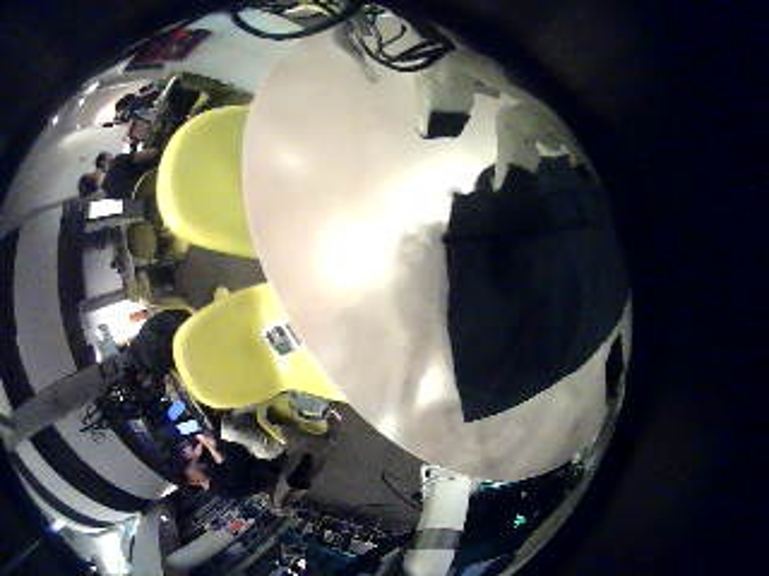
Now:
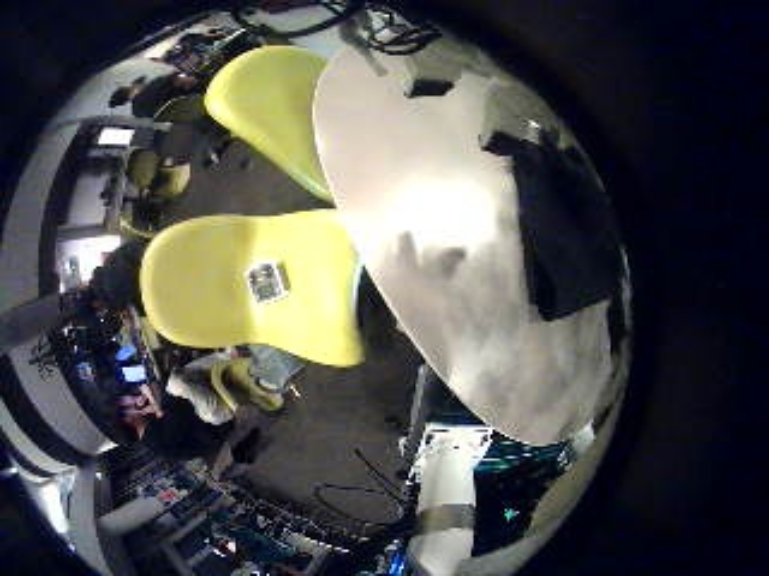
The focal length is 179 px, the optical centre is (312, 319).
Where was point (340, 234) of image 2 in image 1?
hidden
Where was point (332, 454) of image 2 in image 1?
[383, 466]
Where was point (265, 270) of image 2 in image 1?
[277, 331]
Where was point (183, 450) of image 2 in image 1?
[244, 489]
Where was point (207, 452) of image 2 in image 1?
[266, 485]
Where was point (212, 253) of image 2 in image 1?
[228, 328]
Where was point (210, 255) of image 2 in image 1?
[227, 331]
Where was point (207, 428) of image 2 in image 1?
[263, 464]
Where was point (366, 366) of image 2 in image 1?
hidden
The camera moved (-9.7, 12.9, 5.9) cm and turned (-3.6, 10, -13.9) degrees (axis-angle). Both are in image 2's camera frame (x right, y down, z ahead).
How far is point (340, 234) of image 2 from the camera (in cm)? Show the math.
Same point in image 1: hidden, so can't triangulate
Depth ≈ 50.2 cm
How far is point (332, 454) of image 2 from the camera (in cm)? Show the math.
Same point in image 1: (383, 466)
Lens distortion: too large to triangulate
Depth ≈ 136.7 cm
